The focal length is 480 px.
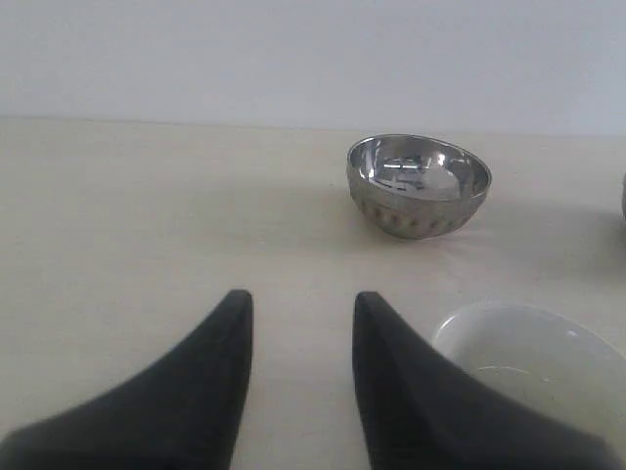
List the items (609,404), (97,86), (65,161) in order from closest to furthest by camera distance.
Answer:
(609,404)
(65,161)
(97,86)

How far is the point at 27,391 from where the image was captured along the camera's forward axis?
30.7 centimetres

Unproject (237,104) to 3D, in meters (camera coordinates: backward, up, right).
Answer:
(-0.666, 0.151, -0.102)

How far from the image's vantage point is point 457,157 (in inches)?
20.38

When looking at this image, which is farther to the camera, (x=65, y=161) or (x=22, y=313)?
(x=65, y=161)

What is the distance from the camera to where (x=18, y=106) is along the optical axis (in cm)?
66.4

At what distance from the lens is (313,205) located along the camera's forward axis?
1.658 feet

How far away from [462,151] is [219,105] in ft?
1.100

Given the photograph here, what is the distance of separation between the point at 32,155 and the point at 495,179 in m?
0.550

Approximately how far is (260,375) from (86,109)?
506mm

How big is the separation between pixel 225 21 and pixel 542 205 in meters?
0.431

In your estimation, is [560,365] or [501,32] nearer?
[560,365]

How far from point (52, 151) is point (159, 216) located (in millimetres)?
214

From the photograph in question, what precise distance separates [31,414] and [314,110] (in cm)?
49.6

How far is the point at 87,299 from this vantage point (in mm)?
375

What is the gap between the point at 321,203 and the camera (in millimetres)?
511

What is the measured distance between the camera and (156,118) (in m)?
0.678

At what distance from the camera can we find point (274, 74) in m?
0.644

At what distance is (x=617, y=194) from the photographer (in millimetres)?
564

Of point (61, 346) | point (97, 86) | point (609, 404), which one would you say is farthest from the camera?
point (97, 86)

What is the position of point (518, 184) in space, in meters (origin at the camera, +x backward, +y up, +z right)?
(-0.575, 0.034, 0.246)

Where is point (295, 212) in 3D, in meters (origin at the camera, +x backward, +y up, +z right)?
(-0.490, 0.000, -0.016)

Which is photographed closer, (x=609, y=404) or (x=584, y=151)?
(x=609, y=404)
